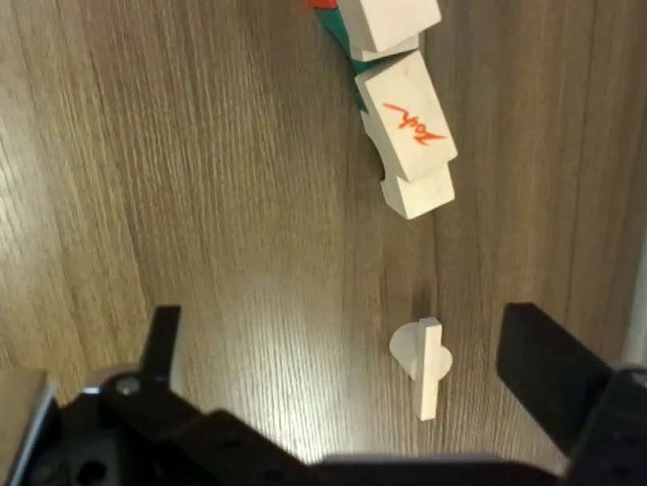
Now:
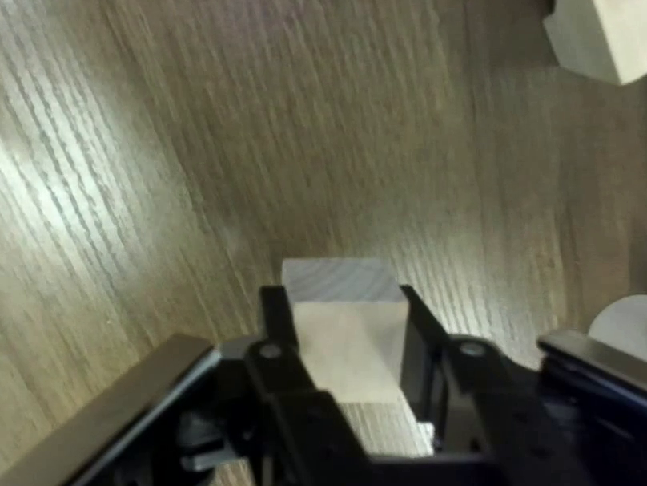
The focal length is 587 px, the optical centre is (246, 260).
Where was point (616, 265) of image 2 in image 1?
[406, 304]
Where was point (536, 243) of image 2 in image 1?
[368, 288]
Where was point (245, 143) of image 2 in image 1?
[234, 218]
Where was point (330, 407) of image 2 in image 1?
on the gripper
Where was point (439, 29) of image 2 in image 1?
[334, 178]
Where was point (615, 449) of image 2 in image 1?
on the gripper
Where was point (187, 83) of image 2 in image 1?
[212, 185]
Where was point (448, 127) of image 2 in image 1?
[333, 224]
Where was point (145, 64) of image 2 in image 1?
[194, 173]
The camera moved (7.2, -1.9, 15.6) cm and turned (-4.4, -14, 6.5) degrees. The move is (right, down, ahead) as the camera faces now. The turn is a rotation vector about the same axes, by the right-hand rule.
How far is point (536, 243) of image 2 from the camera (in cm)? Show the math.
In image 1: (368, 288)
Lens distortion: small
Corrected for the turn = (368, 288) rotated by (4.4, 14, -6.5) degrees = (529, 219)
Shift in y = 219 − 243 = -24 px
Pixels from centre = 219 − 260 = -41 px
Depth = (focal length × move down − pixels from centre × move ahead) / shift = (587 × (-1.9) − (-41) × 15.6) / (-24) = (-1115.3 − (-639.6)) / (-24) = -475.7 / (-24) = 19.8 cm
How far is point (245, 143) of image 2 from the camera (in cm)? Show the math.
In image 1: (234, 218)
Lens distortion: small
Corrected for the turn = (234, 218) rotated by (4.4, 14, -6.5) degrees = (372, 164)
Shift in x = 372 − 245 = 127 px
Pixels from centre = 372 − 246 = 126 px
Depth = (focal length × move right − pixels from centre × move ahead) / shift = (587 × 7.2 − 126 × 15.6) / 127 = (4226.4 − 1965.6) / 127 = 2260.8 / 127 = 17.8 cm
